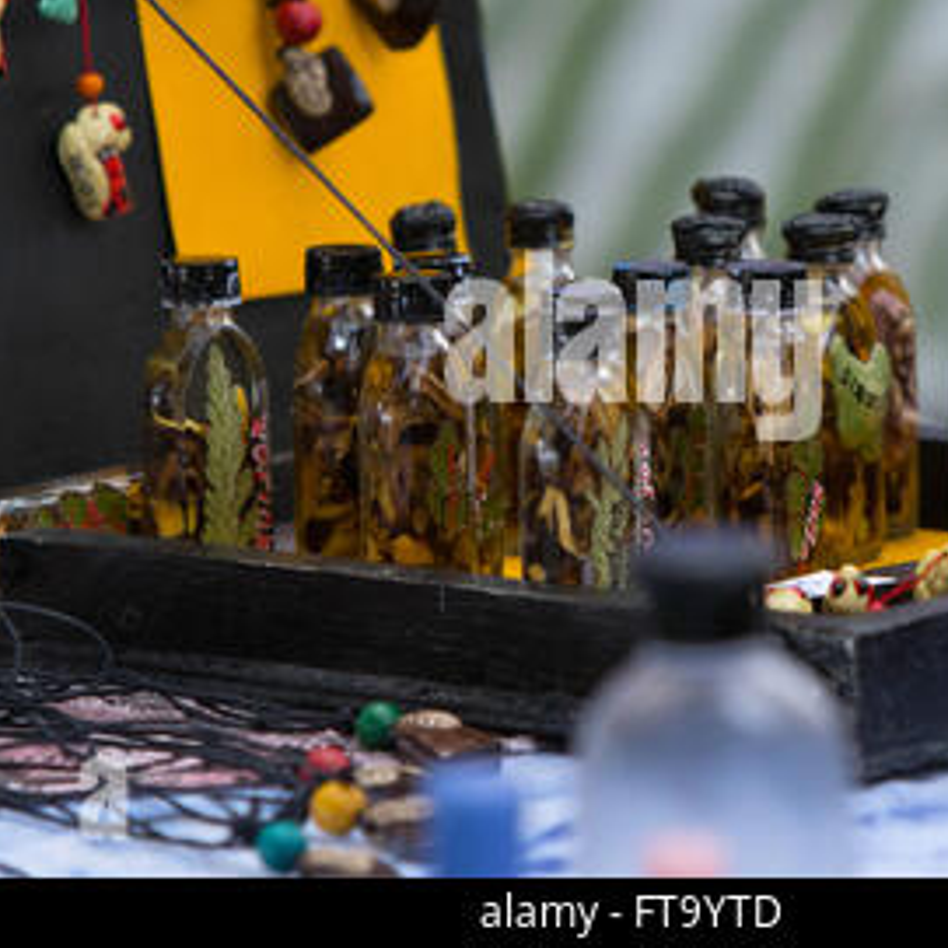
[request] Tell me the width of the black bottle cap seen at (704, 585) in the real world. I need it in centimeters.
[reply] 3.0 cm
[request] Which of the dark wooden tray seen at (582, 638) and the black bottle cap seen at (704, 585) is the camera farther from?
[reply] the dark wooden tray
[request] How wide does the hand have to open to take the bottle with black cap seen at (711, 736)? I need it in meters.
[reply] 0.077 m
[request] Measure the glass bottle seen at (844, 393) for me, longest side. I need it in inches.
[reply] 4.9 in
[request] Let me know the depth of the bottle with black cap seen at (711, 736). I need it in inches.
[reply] 32.5 in
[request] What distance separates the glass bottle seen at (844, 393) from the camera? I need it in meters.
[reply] 1.317 m
